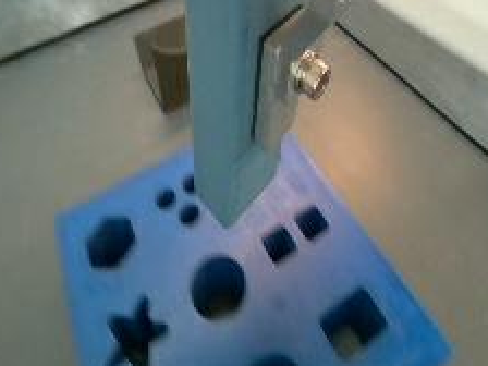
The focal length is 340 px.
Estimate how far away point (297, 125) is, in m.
0.422
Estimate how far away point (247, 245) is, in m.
0.278
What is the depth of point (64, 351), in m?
0.291
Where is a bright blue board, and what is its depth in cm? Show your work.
Pixel: (319, 319)
Opposite edges: (75, 330), (397, 277)
Apparent size = sqrt((397 - 75)^2 + (330 - 277)^2) = 326 px
Real size: about 24.2 cm
Distance from the camera = focal length * real size / apparent size = 340 * 24.2 / 326 = 25.2 cm
